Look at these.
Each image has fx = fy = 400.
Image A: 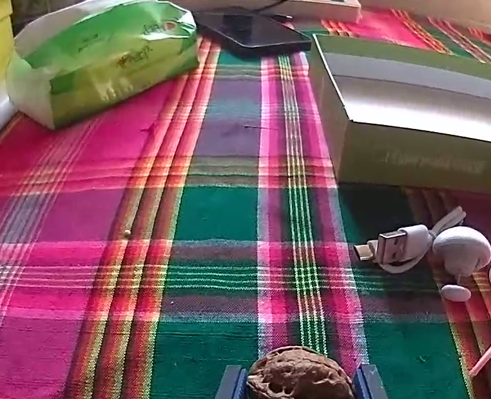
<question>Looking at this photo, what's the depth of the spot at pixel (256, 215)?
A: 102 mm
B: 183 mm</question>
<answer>B</answer>
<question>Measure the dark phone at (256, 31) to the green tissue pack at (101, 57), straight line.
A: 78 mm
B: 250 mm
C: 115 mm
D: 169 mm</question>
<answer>D</answer>
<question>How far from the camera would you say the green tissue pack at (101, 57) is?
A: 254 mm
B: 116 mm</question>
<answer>A</answer>
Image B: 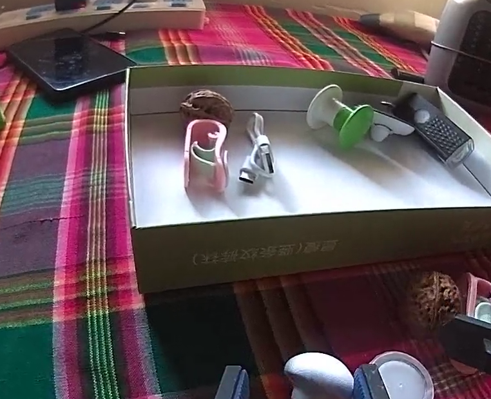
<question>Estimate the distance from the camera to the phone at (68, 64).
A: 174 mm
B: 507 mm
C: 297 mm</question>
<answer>C</answer>
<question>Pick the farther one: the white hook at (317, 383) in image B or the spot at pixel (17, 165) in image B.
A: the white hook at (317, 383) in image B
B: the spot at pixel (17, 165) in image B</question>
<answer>B</answer>
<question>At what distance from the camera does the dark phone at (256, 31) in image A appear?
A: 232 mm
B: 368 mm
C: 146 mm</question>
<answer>B</answer>
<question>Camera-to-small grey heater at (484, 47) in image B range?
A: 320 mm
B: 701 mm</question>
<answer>A</answer>
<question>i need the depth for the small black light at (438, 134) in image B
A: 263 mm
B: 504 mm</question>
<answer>A</answer>
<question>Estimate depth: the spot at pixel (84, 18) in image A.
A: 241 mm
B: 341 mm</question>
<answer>A</answer>
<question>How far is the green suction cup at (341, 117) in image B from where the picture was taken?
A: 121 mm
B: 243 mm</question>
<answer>B</answer>
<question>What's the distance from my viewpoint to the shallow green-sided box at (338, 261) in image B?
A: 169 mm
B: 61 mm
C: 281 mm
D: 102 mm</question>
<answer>A</answer>
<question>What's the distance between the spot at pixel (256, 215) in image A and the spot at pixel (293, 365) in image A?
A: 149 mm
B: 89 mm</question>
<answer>B</answer>
